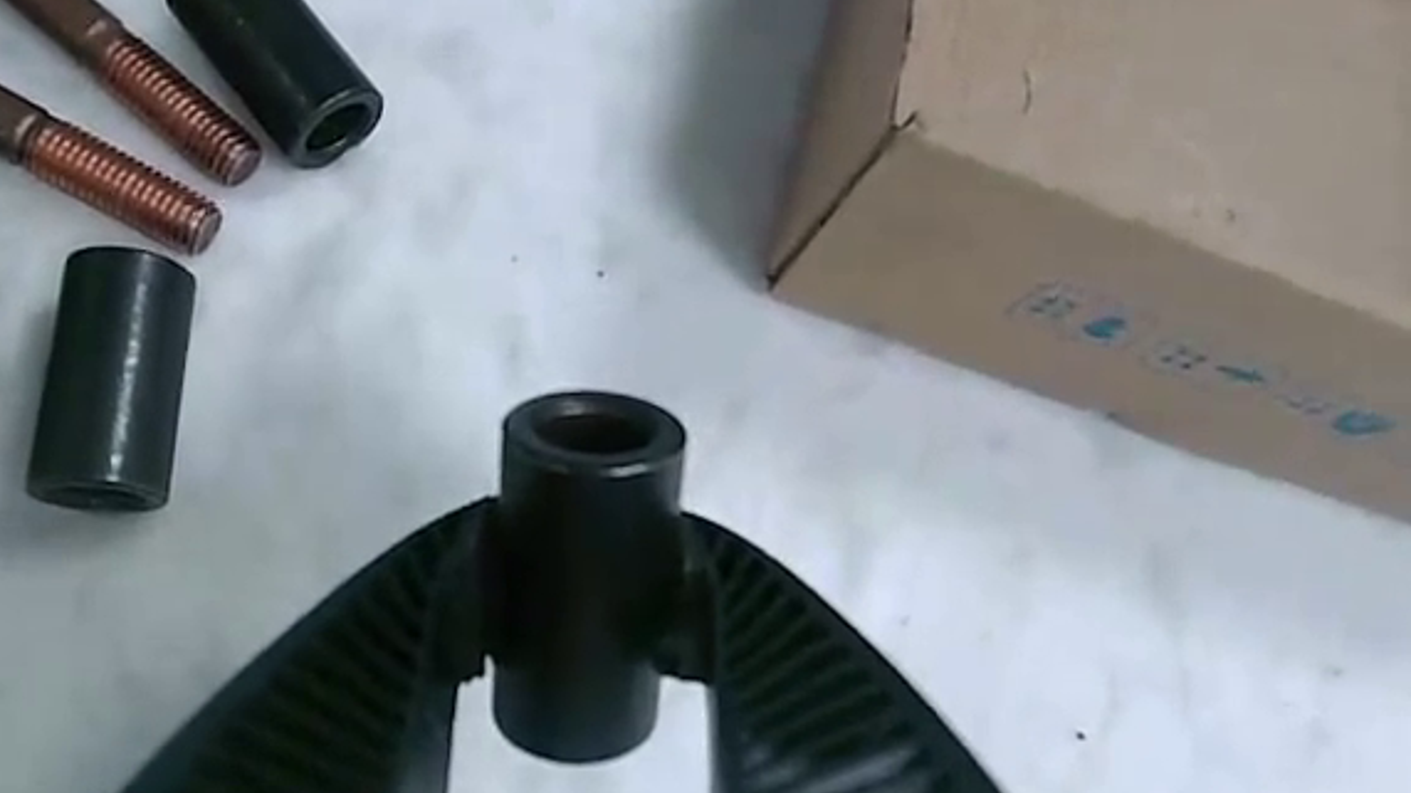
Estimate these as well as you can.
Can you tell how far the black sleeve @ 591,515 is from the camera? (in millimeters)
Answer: 112 mm
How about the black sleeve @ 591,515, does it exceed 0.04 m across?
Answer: No
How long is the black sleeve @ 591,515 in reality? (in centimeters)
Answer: 4.0 cm
